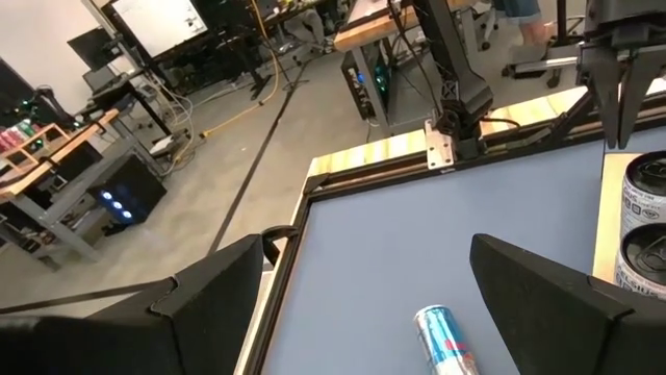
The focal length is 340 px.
[request] Say the depth of the spot at [195, 246]. Give it in meters.
[reply] 2.20 m
[request] i need the depth for the spot at [589, 311]
Give it in meters.
[reply] 0.06 m
[request] Which is the closer of the two, the spot at [573, 294] or the spot at [327, 56]?
[reply] the spot at [573, 294]
[request] What is the distance between the camera and the spot at [142, 128], in meters?
[reply] 4.18 m
[request] What's the distance to the spot at [14, 268] from the camera position, in meters?
[reply] 3.07 m
[request] What's the depth of the spot at [231, 68] in this frame, in meters?
[reply] 4.20 m
